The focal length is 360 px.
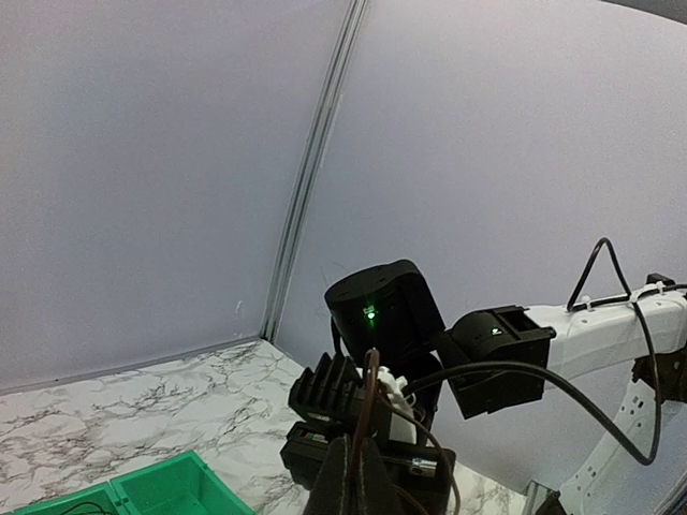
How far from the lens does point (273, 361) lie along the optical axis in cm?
80.2

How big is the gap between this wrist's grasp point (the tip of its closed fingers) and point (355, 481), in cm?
1.9

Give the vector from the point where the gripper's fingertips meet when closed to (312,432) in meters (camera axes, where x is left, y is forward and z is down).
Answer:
(0.023, 0.103, 0.045)

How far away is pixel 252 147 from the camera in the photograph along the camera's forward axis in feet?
2.283

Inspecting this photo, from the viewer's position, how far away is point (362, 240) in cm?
77.9

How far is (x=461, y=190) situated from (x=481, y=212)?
58 mm

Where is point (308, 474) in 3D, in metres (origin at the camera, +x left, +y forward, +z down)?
(0.024, 0.183, 0.120)

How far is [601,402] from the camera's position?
50.5cm

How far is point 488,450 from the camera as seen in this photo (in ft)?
2.043

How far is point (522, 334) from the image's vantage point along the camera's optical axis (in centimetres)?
24.0

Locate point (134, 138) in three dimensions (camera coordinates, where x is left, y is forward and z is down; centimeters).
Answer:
(34.9, 49.3, -20.4)

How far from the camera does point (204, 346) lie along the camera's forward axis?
0.776 meters

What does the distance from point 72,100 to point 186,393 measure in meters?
0.532

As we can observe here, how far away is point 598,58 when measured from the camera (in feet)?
1.564

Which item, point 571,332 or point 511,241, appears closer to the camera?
point 571,332

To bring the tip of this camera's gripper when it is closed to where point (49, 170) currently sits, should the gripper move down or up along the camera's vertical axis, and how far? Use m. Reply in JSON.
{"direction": "up", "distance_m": 0.193}

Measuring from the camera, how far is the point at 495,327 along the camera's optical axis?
255mm

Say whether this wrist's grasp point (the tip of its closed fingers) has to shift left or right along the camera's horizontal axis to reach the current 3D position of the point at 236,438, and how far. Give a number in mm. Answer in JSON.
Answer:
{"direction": "left", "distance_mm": 188}

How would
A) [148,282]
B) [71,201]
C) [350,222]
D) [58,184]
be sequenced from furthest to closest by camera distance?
[350,222] > [148,282] > [71,201] > [58,184]

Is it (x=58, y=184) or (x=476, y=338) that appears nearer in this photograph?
(x=476, y=338)

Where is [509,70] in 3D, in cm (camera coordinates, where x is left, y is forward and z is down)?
(-30.2, 57.5, -36.9)

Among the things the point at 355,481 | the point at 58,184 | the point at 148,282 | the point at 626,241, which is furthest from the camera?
the point at 148,282

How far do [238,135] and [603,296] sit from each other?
0.735 meters

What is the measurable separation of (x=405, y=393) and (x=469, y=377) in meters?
0.045

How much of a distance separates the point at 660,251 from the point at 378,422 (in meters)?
0.595

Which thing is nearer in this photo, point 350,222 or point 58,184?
point 58,184

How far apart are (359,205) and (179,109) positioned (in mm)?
418
